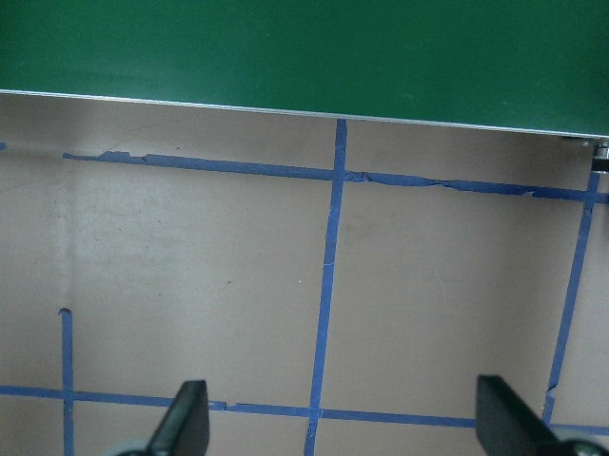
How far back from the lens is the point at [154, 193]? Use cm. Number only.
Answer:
40.8
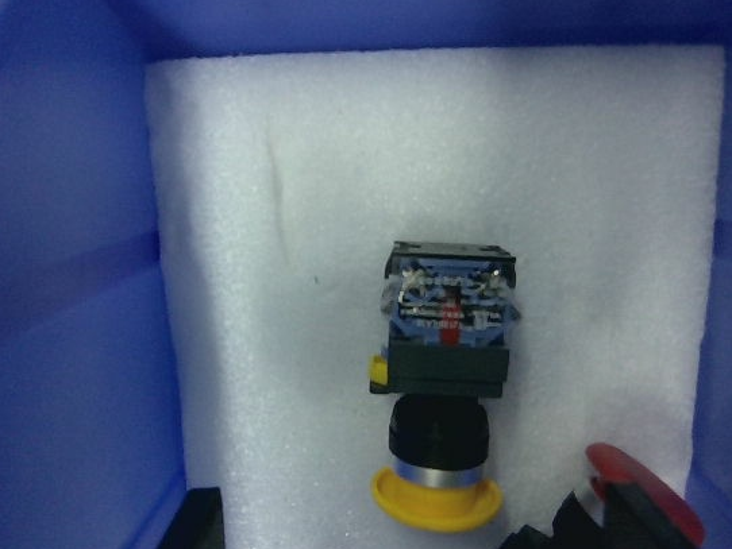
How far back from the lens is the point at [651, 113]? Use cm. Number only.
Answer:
19.0
